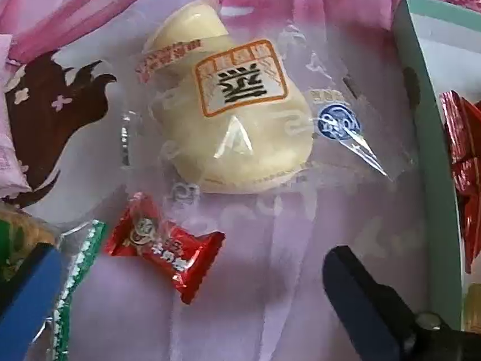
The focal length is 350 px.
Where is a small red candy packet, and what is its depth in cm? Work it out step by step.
Pixel: (178, 254)
Endpoints: (118, 222), (207, 270)
Apparent size = √((207 − 118)² + (270 − 222)²) = 101 px
Physical size ≈ 3.8 cm
Distance = focal length × physical size / apparent size = 350 × 3.8 / 101 = 13.2 cm
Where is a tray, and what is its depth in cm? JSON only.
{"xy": [452, 47], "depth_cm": 17.2}
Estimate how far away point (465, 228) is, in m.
0.10
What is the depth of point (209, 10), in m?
0.16
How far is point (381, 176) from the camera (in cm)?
13.9
